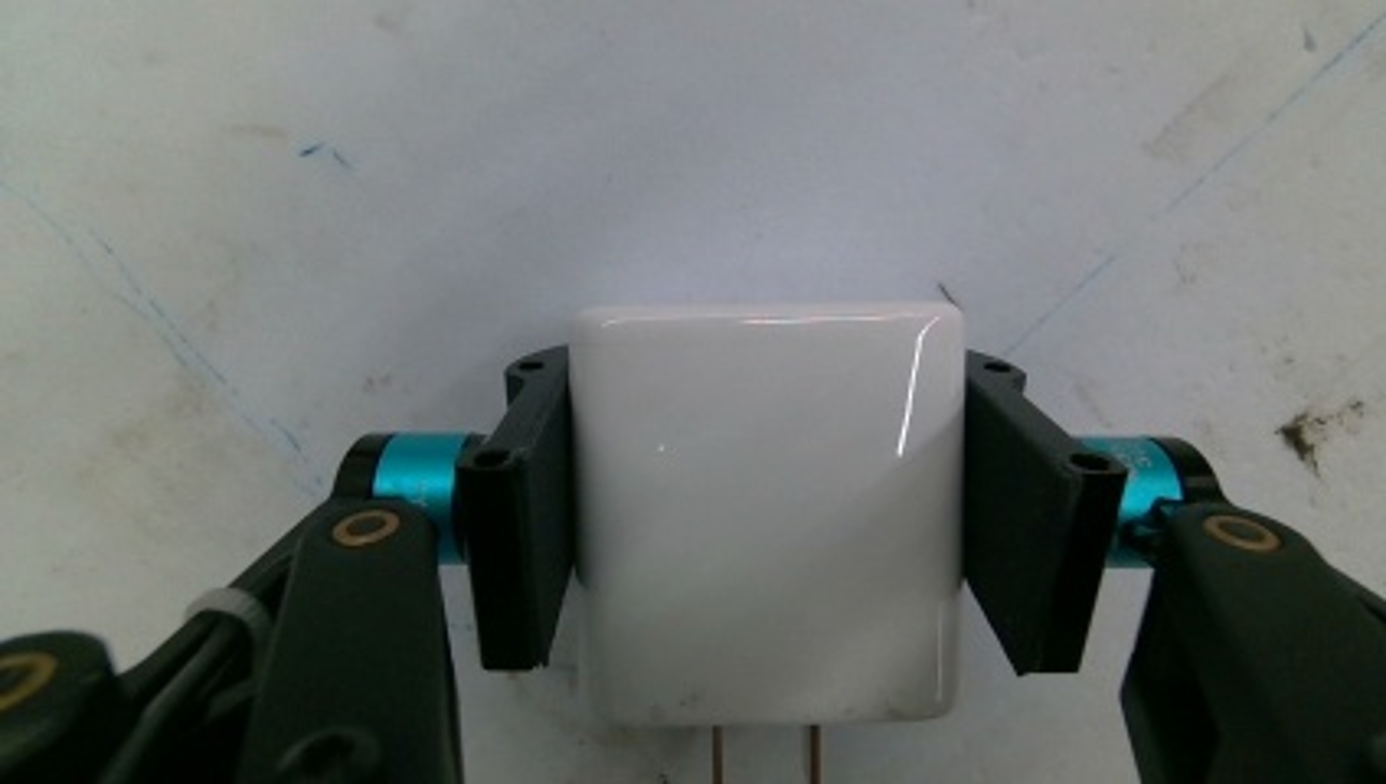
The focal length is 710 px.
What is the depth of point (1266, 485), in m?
0.108
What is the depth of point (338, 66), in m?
0.104
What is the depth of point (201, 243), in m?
0.105
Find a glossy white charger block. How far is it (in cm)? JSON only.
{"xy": [760, 540], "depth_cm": 7.3}
